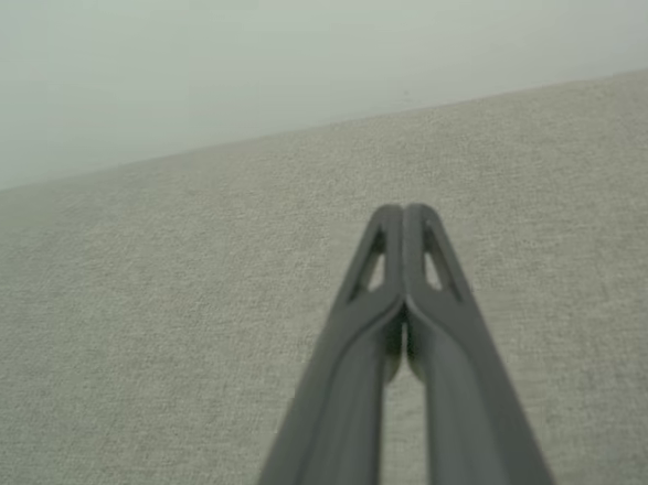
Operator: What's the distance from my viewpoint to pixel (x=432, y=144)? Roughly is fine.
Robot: 37 centimetres.
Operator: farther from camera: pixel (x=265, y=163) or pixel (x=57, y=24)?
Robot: Pixel (x=57, y=24).
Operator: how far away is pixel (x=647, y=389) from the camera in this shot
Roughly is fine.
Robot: 19 centimetres.
